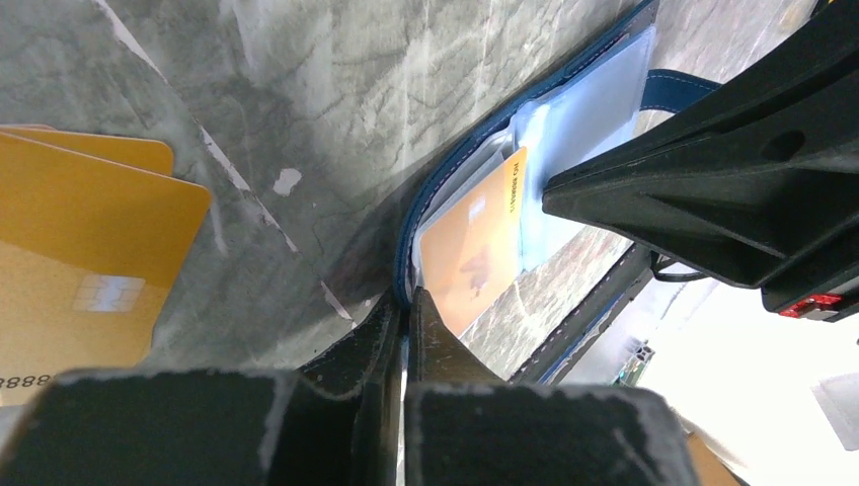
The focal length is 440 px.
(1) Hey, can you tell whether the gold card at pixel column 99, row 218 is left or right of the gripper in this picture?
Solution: left
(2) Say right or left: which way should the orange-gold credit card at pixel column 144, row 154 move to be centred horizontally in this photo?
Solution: right
